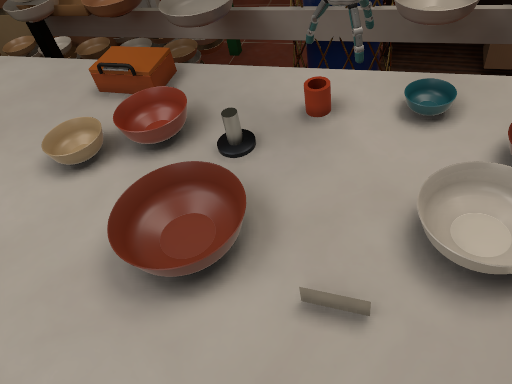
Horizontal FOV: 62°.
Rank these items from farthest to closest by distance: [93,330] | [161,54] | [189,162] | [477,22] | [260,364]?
[477,22], [161,54], [189,162], [93,330], [260,364]

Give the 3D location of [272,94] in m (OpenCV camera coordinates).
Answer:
(0.047, -0.279, 1.224)

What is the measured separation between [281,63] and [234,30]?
3.374 feet

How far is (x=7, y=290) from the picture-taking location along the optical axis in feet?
2.908

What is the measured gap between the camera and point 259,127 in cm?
112.9

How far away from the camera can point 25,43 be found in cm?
270.8

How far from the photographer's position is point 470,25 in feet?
4.994

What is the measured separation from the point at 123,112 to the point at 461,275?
35.85 inches

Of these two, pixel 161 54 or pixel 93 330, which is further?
pixel 161 54

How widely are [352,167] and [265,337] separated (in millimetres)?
441

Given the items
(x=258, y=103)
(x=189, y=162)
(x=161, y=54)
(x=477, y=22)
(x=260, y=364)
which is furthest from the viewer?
(x=477, y=22)

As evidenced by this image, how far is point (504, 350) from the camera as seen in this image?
658 millimetres

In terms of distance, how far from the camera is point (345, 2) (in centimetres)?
84.9

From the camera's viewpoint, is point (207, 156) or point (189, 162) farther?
point (207, 156)

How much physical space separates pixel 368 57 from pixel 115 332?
59.47 inches

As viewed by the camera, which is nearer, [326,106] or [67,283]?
[67,283]

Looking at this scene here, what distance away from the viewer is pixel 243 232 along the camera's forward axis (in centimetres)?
89.5

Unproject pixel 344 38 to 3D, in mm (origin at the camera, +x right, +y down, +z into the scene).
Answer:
(353, -613, 1708)

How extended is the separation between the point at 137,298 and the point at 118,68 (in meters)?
0.751

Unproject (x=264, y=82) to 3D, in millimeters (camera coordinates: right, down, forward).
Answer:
(25, -326, 1273)

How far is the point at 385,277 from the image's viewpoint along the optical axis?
0.774m

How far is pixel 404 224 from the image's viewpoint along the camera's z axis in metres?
0.847

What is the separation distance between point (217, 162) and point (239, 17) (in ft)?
3.217
